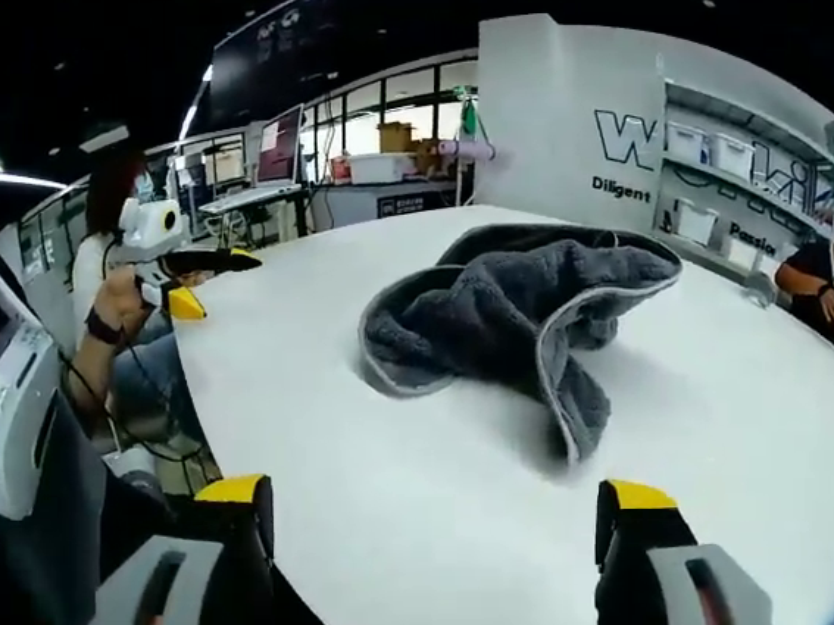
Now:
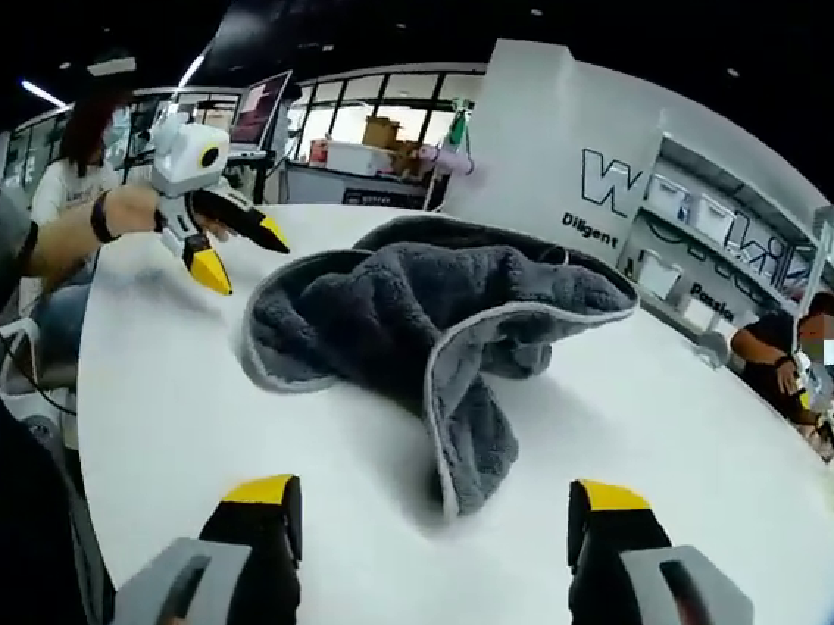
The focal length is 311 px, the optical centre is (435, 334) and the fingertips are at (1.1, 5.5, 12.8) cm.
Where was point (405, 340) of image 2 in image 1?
[507, 336]
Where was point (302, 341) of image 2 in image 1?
[418, 352]
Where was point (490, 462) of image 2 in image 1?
[593, 418]
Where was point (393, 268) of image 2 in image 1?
[484, 278]
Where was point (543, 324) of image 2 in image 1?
[611, 303]
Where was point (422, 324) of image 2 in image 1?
[519, 320]
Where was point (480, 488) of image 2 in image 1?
[590, 439]
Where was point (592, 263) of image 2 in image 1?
[636, 240]
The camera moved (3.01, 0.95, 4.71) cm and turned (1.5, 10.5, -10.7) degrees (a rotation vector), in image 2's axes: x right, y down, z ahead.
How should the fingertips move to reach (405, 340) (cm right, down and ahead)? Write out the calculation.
Match in image 1: (507, 336)
Lens distortion: small
Corrected for the turn = (507, 336) rotated by (-1.5, -10.5, 10.7) degrees = (447, 352)
Parallax in x = 447 − 405 = 42 px
Pixels from centre = 447 − 435 = 12 px
Depth = (focal length × move right − pixels from centre × move ahead) ÷ parallax = (311 × 3.01 − 12 × 4.71) ÷ 42 = (936.11 − 56.52) ÷ 42 = 879.59 ÷ 42 = 20.9 cm
Right of the camera = (x − centre x) × depth ÷ focal length = (405 − 435) × 20.9 ÷ 311 = -2.0 cm
Down from the camera = (y − centre y) × depth ÷ focal length = (340 − 334) × 20.9 ÷ 311 = 0.4 cm
Offset = (right, down, depth) − fingertips = (-2.0, 0.4, 20.9) − (1.1, 5.5, 12.8) = (-3.1, -5.1, 8.1) cm
Between the fingers? no
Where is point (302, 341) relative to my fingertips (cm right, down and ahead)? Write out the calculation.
Match in image 1: (418, 352)
Lens distortion: too large to triangulate
Depth ≈ 20.9 cm
Right of the camera ≈ -9.6 cm
Down from the camera ≈ 0.5 cm
Offset = (right, down, depth) − fingertips = (-9.6, 0.5, 20.9) − (1.1, 5.5, 12.8) = (-10.7, -5.0, 8.1) cm
Between the fingers? no
